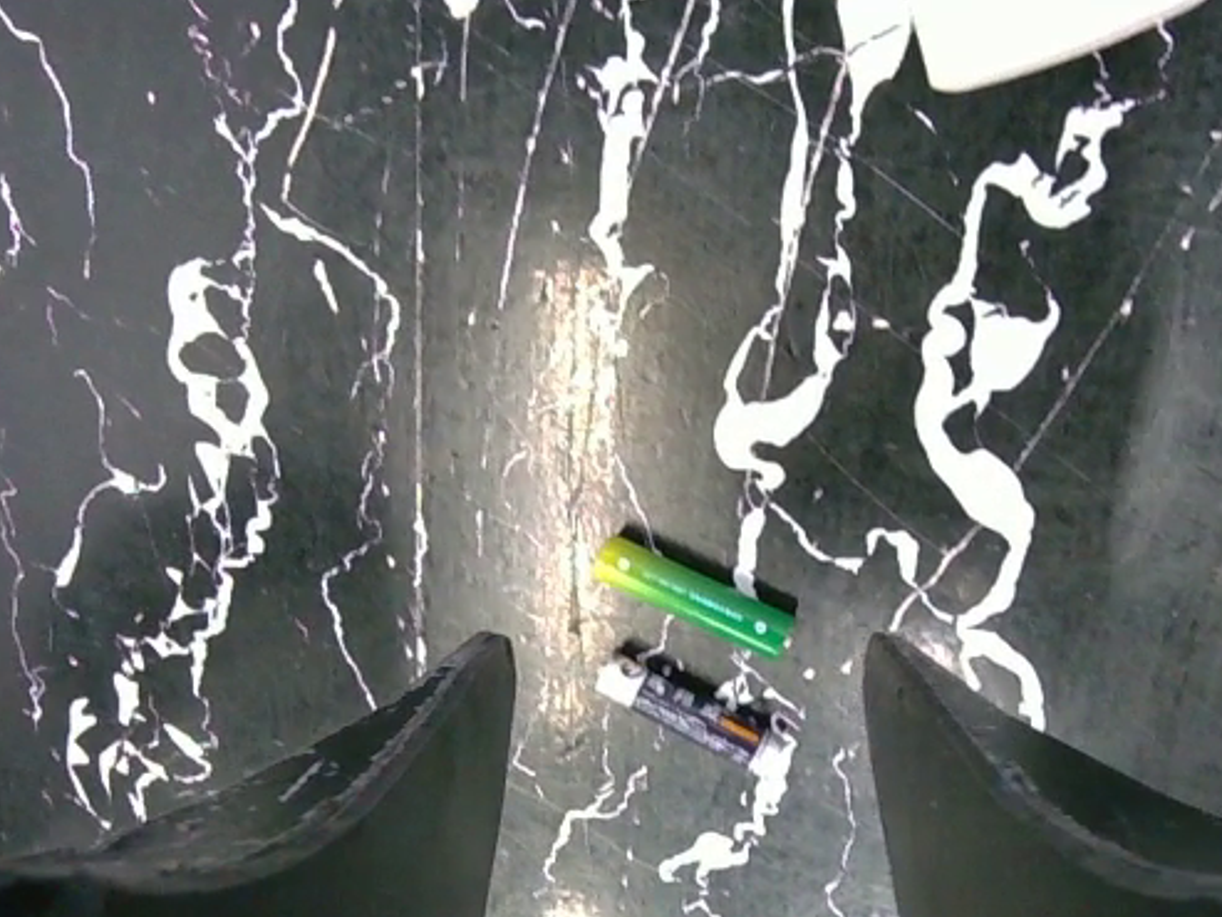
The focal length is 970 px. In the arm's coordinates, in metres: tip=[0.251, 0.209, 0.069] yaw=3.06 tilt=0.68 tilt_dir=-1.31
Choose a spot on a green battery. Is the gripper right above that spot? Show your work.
Green battery: at (663, 583)
Spot straight below the gripper: (769, 566)
Gap right in the picture ≈ -0.020 m
Gap up in the picture ≈ -0.002 m
Picture right, in the arm's axes = (cos(yaw), sin(yaw)) = (cos(3.06), sin(3.06)) = (-0.997, 0.082)
Picture up, in the arm's axes = (-sin(yaw), cos(yaw)) = (-0.082, -0.997)
Move = gap right * picture right + gap up * picture up = -0.020 * (-0.997, 0.082) + (-0.002) * (-0.082, -0.997) = (0.020, 0.000) m
Target = tip + move = (0.251, 0.209) + (0.020, 0.000) = (0.271, 0.209) m
Distance to move = sqrt(0.020^2 + 0.000^2) = 0.02000 m
Lined up (within 0.02 m)? 0.02000 >= 0.02, so no
